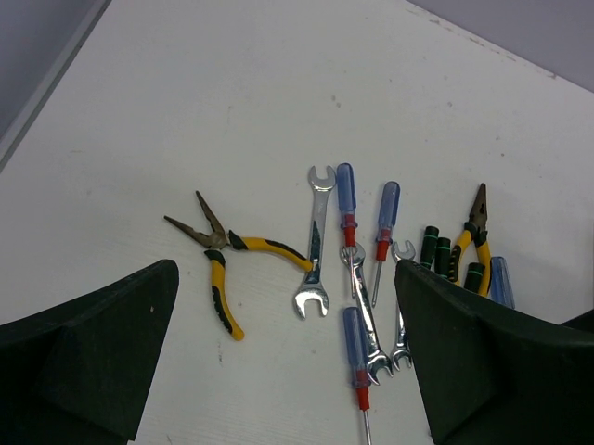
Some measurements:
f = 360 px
Measure how far the pliers at (221, 238) is from the gripper's fingertips. Give it in centimeters.

around 24 centimetres

Could you estimate how far the wrench at (312, 289) is from the fingertips of the gripper (centimeters)?

around 25 centimetres

Would moving the gripper 5 centimetres in its pointing direction leave it still before the blue screwdriver at (351, 315)? (yes/no)

yes

Relative to my gripper, is the blue screwdriver at (351, 315) on the left or the right?

right

